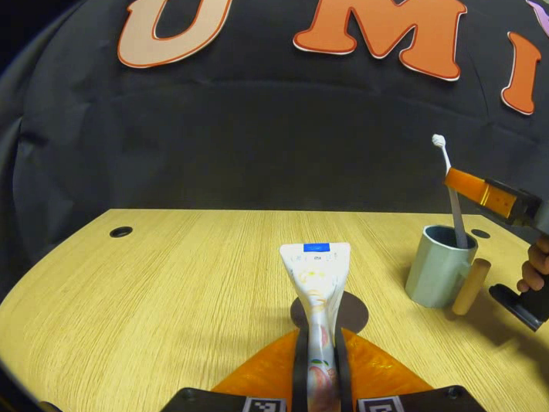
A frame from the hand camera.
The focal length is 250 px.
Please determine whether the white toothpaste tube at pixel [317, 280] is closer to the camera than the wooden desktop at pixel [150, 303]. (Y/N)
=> Y
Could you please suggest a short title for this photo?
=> Two grippers at work on a tabletop
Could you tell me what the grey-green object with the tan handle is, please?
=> It is a mug.
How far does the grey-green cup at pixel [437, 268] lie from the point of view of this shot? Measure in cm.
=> around 23.0 cm
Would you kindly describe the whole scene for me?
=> A light wood-grain table stands in front of a dark backdrop decorated with large orange letters. In the foreground, an orange and black gripper holds a whitish tube-like item with a blue mark at its end. On the right, a hand works a second gripper next to a cup with a slender item standing in it.
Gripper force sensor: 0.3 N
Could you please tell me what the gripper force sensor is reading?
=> The gripper force sensor reads 0.3 N.
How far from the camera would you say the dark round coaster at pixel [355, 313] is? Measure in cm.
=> around 24.9 cm
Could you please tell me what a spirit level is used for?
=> A spirit level is used to check whether a surface is perfectly horizontal or vertical.
